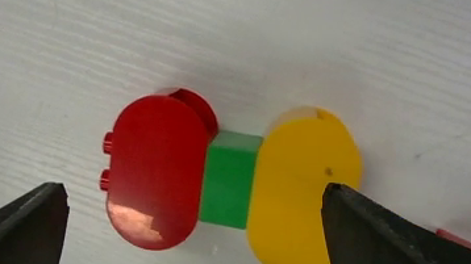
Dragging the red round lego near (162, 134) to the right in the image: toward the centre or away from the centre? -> toward the centre
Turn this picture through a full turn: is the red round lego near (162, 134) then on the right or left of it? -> left
